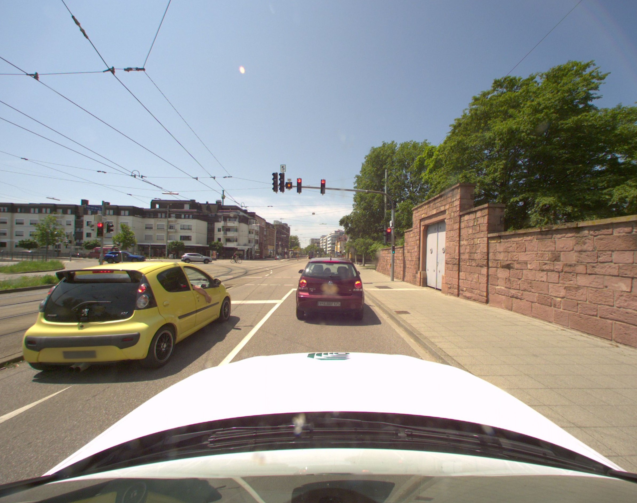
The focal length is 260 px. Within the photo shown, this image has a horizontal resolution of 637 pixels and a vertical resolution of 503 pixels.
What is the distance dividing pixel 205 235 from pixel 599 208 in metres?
74.9

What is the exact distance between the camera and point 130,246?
5545 cm

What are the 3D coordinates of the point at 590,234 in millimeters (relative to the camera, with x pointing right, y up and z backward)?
(4733, 282, -4386)

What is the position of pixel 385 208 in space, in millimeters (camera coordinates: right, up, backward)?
(6501, 4125, -25052)

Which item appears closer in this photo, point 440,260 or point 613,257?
point 613,257

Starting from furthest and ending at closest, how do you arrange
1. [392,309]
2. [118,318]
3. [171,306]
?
[392,309] → [171,306] → [118,318]

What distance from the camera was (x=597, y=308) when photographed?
166 inches

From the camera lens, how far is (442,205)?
1006 cm

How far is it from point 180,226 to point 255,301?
67.6m

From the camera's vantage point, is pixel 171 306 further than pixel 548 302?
No

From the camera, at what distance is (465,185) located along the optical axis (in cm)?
875

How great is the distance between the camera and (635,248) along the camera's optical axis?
147 inches

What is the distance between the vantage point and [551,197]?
10809mm

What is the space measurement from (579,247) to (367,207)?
20752 mm

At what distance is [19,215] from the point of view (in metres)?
64.4

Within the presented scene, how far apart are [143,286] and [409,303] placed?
21.4 feet

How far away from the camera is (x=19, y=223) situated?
64515 mm

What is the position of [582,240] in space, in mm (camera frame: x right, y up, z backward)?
(4735, 197, -4518)

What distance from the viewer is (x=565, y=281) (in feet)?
16.0

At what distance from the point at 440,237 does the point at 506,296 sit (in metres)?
4.72

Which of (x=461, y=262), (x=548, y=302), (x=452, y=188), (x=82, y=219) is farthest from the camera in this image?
(x=82, y=219)

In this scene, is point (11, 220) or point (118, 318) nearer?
point (118, 318)

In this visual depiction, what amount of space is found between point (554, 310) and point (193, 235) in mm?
71883
